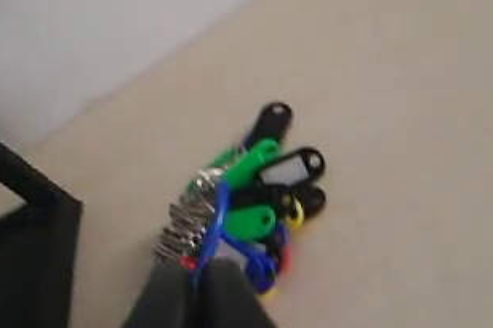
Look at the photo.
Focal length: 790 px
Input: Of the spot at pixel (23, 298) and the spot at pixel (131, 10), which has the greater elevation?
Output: The spot at pixel (131, 10) is higher.
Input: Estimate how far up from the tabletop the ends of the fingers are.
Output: I'd estimate 0.240 meters.
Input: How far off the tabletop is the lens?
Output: It's 0.325 meters up.
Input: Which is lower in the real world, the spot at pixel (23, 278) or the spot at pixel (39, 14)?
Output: The spot at pixel (23, 278) is lower.
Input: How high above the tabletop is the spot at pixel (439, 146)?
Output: Its height is 0.000 meters.
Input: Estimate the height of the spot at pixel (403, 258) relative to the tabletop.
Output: Its height is 0.000 meters.
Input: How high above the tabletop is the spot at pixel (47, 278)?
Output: Its height is 0.025 meters.
